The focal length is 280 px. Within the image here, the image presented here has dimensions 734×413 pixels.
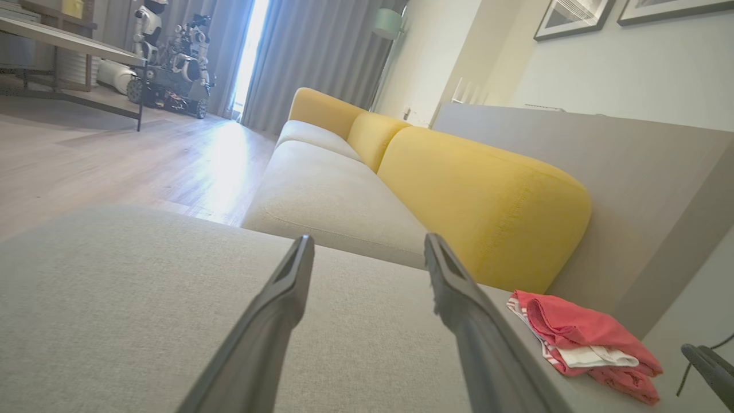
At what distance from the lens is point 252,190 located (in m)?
1.65

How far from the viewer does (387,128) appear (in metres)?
1.82

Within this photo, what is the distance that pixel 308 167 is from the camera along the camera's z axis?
1.05 metres

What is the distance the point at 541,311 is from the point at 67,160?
5.905 feet

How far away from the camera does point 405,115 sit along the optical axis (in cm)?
243.9

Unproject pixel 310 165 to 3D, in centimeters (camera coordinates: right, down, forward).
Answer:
(-21.9, -20.9, 109.2)

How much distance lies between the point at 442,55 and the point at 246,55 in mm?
2394

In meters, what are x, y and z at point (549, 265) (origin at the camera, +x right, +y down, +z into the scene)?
(0.534, 0.136, 0.810)

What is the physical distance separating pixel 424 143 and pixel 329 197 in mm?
668

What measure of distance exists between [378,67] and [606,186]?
3.35 metres

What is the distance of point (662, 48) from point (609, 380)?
122.9 cm

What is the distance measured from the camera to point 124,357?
8.42 inches

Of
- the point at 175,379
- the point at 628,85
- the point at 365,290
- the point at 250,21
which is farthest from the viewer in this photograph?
the point at 250,21

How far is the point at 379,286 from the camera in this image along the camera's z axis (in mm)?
438

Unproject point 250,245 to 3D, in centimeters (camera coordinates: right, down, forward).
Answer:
(-18.0, 4.1, 43.3)

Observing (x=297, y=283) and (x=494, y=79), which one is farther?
(x=494, y=79)

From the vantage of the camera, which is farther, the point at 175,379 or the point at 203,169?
the point at 203,169

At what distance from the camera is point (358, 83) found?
3566 mm

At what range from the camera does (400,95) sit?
269.8 cm

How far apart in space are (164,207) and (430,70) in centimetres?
204.3

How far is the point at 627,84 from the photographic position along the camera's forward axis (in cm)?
103.2

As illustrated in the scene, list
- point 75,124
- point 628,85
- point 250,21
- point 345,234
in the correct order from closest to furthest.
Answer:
point 345,234 < point 628,85 < point 75,124 < point 250,21

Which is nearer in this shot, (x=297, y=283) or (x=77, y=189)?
(x=297, y=283)
